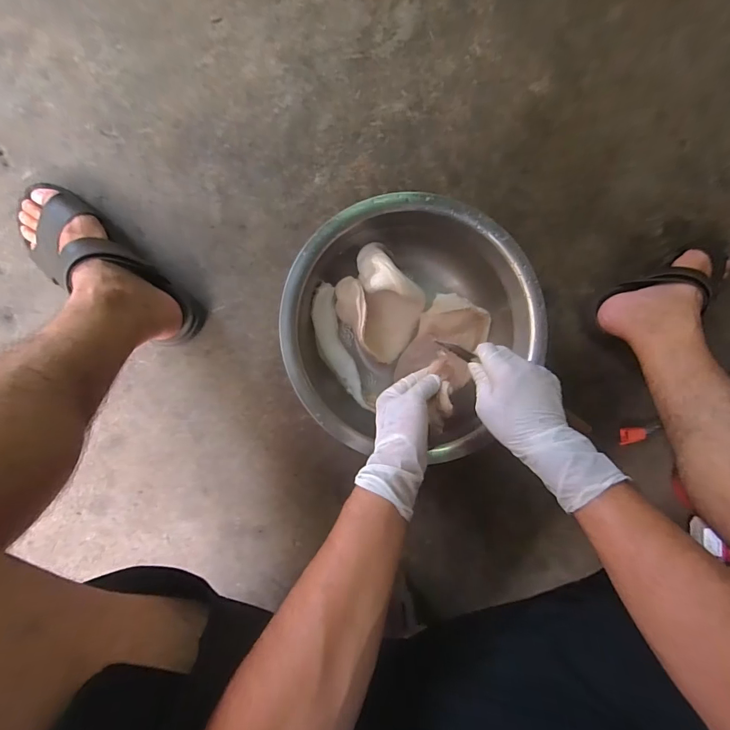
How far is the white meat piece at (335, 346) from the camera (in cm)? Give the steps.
Opposite edges: (320, 283), (366, 410)
True size ≈ 18.4 cm
Apparent size = √((366 − 320)² + (410 − 283)²) = 135 px
Focal length ≈ 390 px
Depth = focal length × true size / apparent size = 390 × 18.4 / 135 = 53.2 cm
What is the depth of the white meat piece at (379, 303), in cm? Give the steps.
Opposite edges: (344, 277), (407, 346)
True size ≈ 12.7 cm
Apparent size = √((407 − 344)² + (346 − 277)²) = 93 px
Depth = focal length × true size / apparent size = 390 × 12.7 / 93 = 53.3 cm
